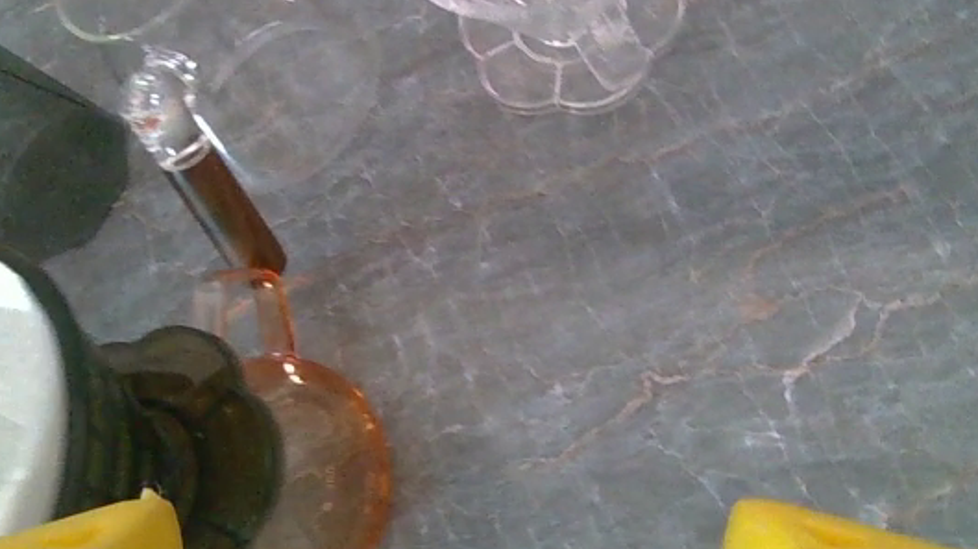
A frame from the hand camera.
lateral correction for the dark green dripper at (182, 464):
Left.
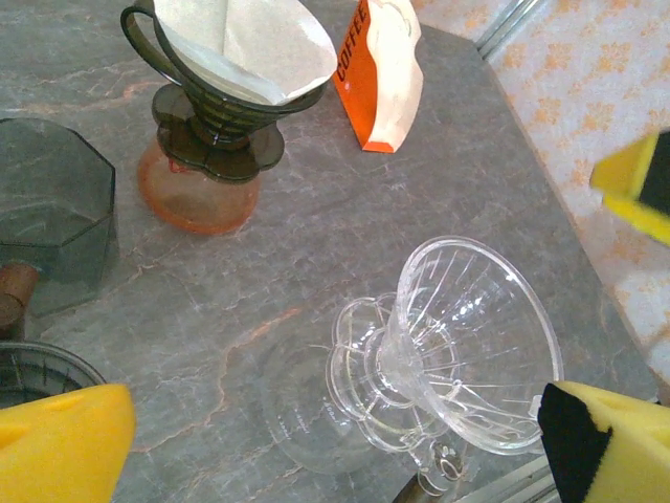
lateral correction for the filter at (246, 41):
Left.
